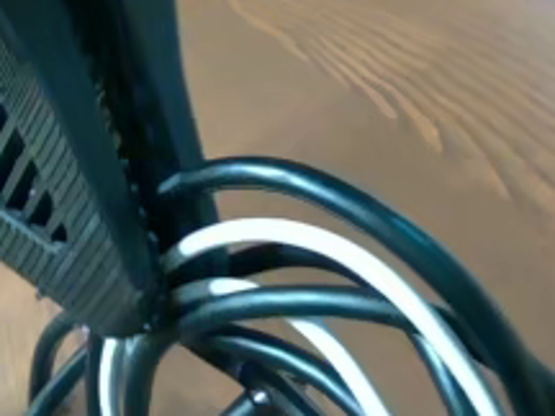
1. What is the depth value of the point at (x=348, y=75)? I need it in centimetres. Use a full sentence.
The range from the camera to the point at (x=348, y=75) is 66.0 centimetres.
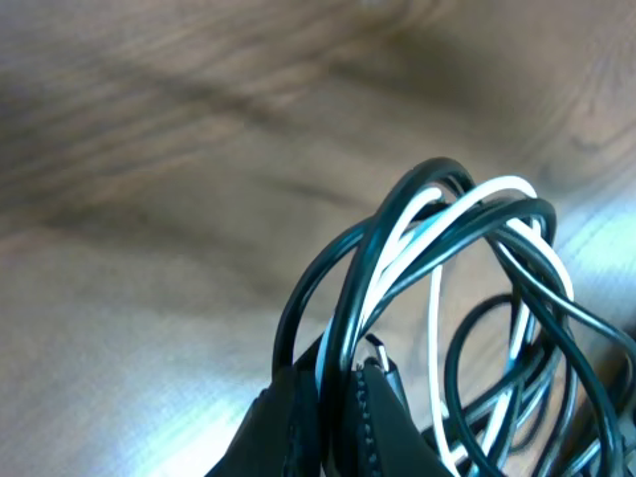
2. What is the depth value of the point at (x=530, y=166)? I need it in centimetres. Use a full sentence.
The range from the camera to the point at (x=530, y=166) is 42.1 centimetres.
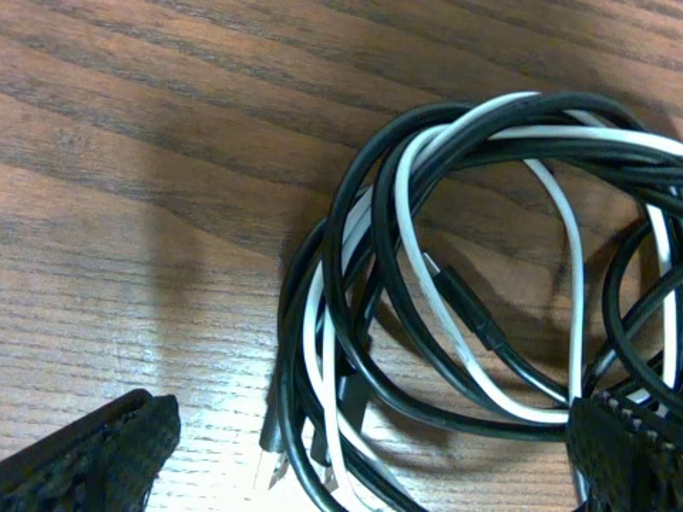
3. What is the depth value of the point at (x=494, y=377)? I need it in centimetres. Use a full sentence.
The range from the camera to the point at (x=494, y=377) is 13.6 centimetres.
